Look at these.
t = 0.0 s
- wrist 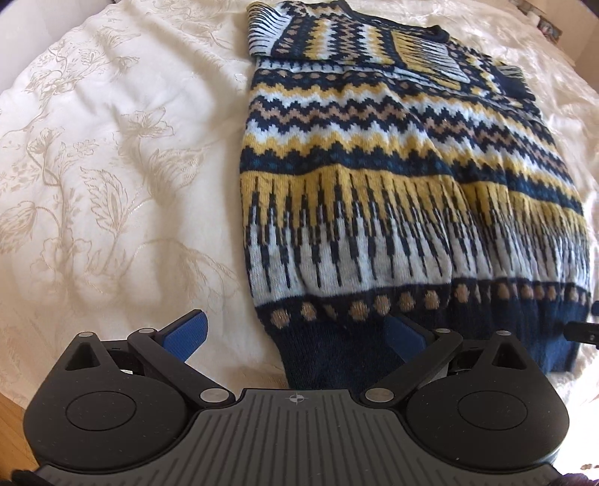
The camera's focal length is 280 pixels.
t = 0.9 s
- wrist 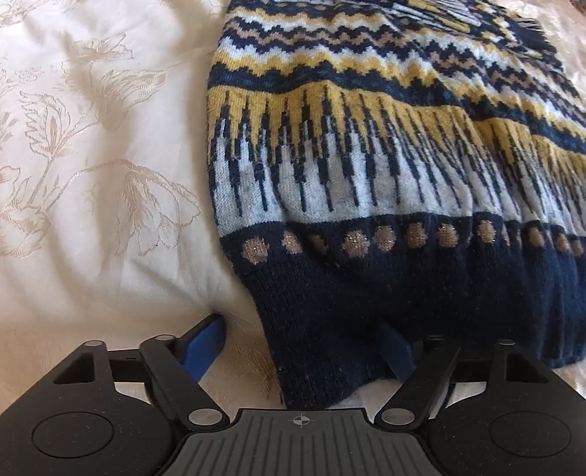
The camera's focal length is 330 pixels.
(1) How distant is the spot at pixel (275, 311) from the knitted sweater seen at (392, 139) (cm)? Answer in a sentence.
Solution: The knitted sweater seen at (392, 139) and the spot at pixel (275, 311) sit about 10.5 cm from each other.
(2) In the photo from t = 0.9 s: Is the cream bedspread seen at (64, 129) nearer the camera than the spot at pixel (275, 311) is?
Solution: No.
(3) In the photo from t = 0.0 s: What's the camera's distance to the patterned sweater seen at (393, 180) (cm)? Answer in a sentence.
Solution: Along the camera's viewing axis, the patterned sweater seen at (393, 180) is 19.5 cm out.
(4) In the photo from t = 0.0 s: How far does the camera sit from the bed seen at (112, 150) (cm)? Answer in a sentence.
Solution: The distance from the camera to the bed seen at (112, 150) is 20.8 cm.
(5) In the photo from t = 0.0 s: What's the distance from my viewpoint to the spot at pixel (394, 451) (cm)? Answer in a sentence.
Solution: The camera is separated from the spot at pixel (394, 451) by 4.2 cm.
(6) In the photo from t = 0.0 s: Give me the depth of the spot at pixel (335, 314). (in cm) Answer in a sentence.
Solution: The spot at pixel (335, 314) lies at roughly 15.8 cm from the camera.
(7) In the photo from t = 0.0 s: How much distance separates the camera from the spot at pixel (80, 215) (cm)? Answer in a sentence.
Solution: The spot at pixel (80, 215) has a depth from the camera of 17.3 cm.
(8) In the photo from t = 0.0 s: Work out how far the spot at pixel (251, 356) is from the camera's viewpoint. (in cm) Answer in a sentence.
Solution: The camera sees the spot at pixel (251, 356) at a depth of 15.7 cm.
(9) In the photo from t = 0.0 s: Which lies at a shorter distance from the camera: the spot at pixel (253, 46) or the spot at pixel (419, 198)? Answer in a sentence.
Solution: Of the spot at pixel (253, 46) and the spot at pixel (419, 198), the lower depth value goes to the spot at pixel (419, 198).
